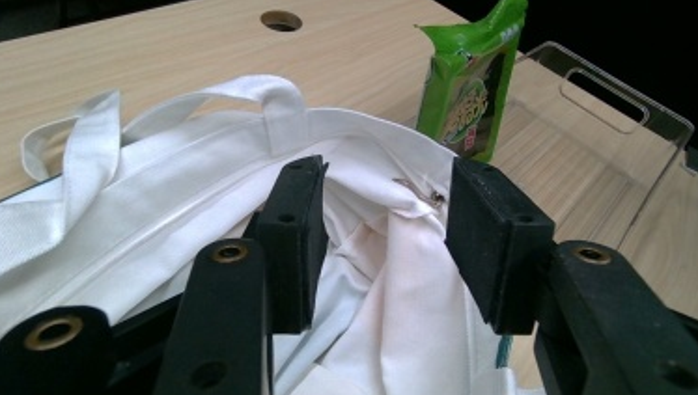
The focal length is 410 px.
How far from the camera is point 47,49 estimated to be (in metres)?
0.375

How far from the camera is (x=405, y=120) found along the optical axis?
1.341ft

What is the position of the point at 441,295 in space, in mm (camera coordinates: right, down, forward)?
(54, 57, 236)

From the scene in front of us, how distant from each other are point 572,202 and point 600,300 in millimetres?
361

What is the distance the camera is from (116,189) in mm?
194

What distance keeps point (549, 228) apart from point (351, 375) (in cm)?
18.5

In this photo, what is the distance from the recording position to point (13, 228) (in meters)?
0.149

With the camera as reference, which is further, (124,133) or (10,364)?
(124,133)

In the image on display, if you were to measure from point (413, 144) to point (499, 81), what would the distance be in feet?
0.387

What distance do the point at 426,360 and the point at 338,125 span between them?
146 millimetres

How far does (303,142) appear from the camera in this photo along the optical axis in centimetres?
24.8

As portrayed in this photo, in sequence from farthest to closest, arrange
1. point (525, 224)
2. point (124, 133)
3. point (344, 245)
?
point (344, 245)
point (124, 133)
point (525, 224)

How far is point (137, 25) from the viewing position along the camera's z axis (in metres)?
0.423

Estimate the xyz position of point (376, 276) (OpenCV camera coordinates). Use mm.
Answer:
(18, 53, 273)

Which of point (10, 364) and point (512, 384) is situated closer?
point (10, 364)

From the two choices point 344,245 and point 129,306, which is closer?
point 129,306

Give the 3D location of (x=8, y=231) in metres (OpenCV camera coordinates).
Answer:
(-0.121, 0.012, 0.147)

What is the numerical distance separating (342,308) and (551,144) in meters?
0.311

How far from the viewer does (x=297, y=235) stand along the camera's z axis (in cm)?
7.9

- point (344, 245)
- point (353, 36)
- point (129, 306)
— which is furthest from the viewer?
point (353, 36)

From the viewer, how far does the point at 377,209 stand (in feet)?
0.883

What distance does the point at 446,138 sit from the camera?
0.986 feet

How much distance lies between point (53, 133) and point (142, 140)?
121 millimetres
